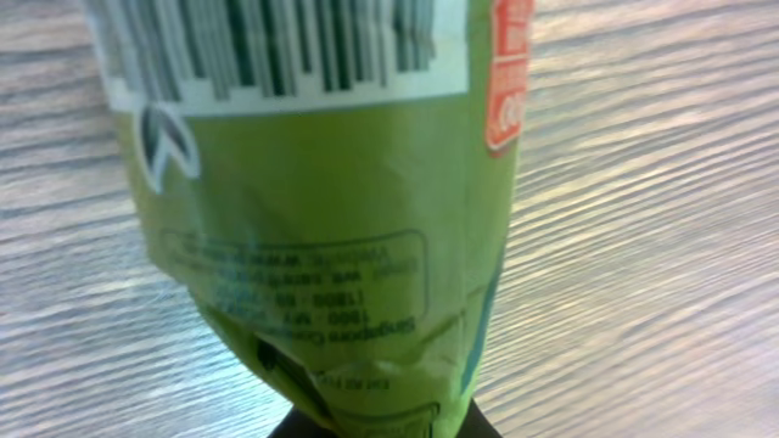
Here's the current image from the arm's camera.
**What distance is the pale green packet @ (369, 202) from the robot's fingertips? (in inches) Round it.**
roughly 2 inches

